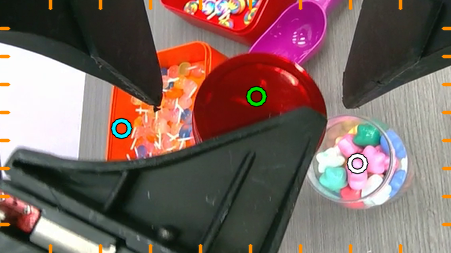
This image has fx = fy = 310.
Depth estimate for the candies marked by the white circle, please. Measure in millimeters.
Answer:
Estimated at 246 millimeters.
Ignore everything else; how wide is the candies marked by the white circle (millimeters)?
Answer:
Maybe 16 millimeters.
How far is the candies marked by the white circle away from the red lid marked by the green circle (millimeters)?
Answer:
I get 136 millimeters.
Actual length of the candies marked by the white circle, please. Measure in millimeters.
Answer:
Around 24 millimeters, longest side.
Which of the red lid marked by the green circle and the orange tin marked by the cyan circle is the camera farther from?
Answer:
The orange tin, it's more distant.
